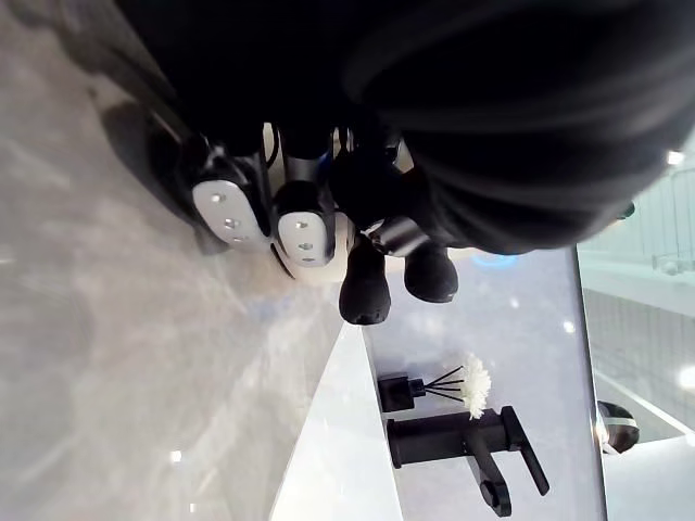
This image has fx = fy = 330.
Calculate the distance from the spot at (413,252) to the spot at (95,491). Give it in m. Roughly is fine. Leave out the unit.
0.08
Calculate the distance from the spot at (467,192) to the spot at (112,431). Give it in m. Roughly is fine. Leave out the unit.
0.07
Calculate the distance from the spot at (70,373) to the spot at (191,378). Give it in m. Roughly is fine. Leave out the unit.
0.02
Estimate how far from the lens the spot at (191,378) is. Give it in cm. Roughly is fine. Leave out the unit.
6
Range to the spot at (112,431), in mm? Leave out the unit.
53
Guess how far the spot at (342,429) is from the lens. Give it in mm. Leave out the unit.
341
